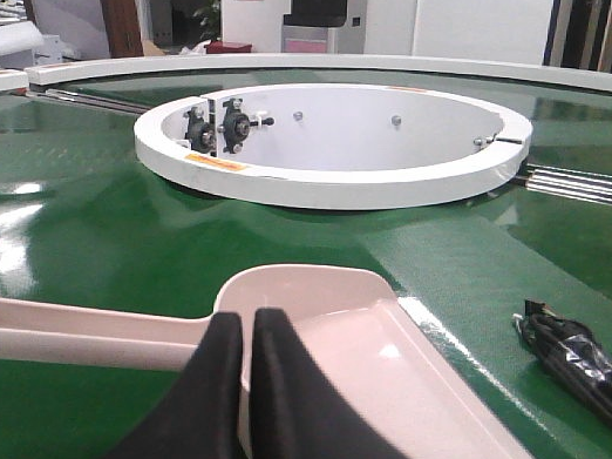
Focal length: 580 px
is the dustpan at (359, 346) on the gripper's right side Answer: Yes
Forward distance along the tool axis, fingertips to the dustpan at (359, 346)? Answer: The dustpan at (359, 346) lies ahead of the gripper tips, along the gripper axis, by 234 millimeters.
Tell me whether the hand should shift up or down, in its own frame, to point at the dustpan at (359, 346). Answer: In the gripper's frame, pointing straight at the dustpan at (359, 346) requires the gripper to move down.
